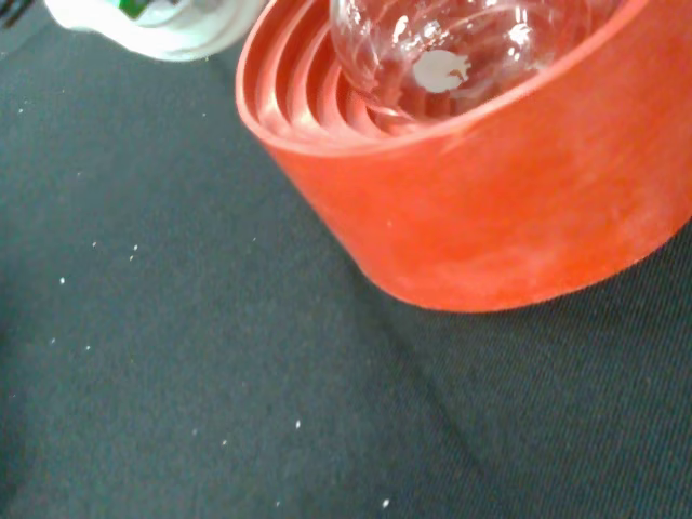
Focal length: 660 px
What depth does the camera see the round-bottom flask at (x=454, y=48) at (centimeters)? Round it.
Somewhere near 13 cm.
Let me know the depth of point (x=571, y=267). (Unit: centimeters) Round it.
Point (x=571, y=267) sits about 13 cm away.
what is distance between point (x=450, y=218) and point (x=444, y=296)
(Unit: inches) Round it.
The distance is about 1 in.
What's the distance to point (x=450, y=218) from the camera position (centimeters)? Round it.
It's about 12 cm away.
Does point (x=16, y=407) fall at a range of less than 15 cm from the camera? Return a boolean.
false
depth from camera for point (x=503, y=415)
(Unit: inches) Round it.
Roughly 5 in.
